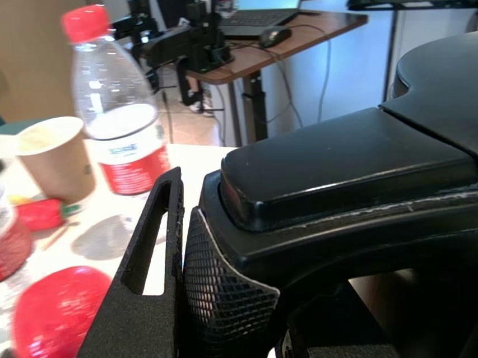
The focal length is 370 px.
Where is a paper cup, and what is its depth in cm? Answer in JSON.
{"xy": [51, 153], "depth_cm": 37.7}
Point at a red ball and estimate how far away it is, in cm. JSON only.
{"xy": [59, 303], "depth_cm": 23.4}
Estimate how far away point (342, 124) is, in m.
0.082
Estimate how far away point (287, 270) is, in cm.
6.5
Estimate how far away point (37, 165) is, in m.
0.384
